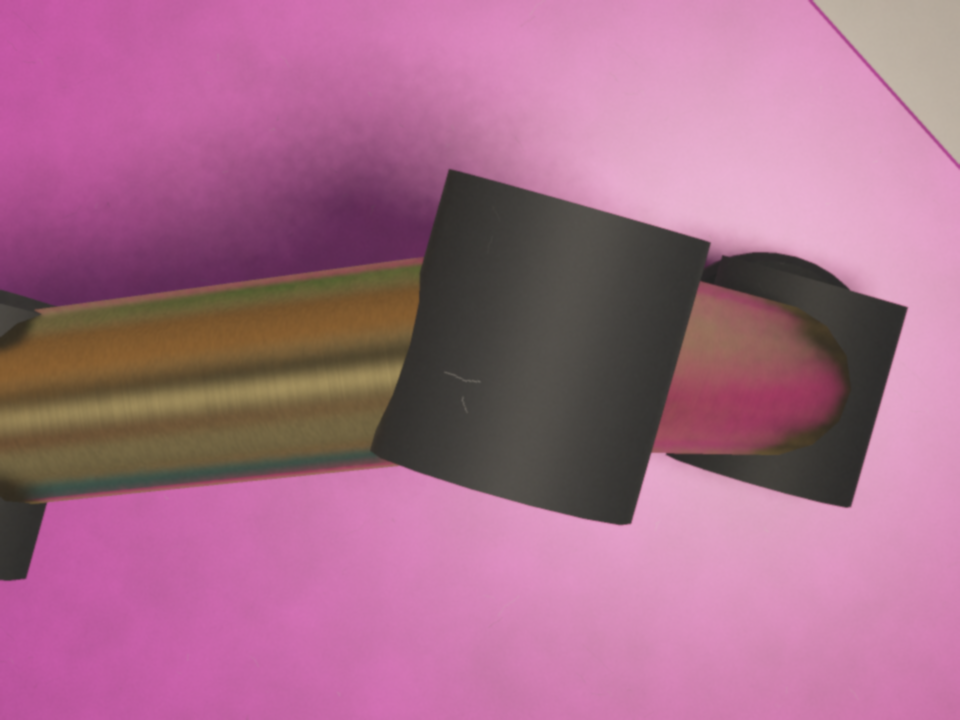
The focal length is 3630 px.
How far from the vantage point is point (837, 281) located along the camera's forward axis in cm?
169.1

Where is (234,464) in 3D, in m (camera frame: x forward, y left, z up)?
(1.134, 0.077, -0.033)

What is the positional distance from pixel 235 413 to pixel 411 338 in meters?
0.068

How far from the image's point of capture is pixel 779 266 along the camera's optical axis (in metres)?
1.689

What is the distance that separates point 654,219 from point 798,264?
7.7cm

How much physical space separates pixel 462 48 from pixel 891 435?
275mm

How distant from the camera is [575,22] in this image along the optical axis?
172.1 centimetres

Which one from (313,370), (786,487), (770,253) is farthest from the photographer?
(770,253)

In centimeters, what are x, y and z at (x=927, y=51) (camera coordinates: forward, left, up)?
(251.2, -31.0, 21.4)

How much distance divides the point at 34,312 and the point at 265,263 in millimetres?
553

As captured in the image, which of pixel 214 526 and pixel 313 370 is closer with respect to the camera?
pixel 313 370

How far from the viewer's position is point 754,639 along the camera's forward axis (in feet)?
5.677

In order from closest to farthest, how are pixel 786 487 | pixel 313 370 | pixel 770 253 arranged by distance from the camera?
pixel 313 370
pixel 786 487
pixel 770 253

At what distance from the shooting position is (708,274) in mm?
1690

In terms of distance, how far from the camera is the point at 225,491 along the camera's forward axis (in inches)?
68.17

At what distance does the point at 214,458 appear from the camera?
1133mm

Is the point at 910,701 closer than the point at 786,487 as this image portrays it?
No

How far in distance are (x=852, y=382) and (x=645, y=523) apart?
239 millimetres

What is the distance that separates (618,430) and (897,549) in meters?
0.679

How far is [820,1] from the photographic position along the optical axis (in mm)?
2512

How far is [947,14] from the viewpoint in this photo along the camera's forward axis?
2.511 metres

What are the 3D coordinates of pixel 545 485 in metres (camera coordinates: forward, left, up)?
(1.061, -0.019, -0.037)
